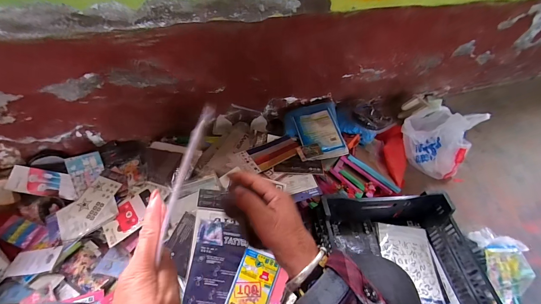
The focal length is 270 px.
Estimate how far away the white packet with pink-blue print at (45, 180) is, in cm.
81.9
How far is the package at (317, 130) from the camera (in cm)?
98.1
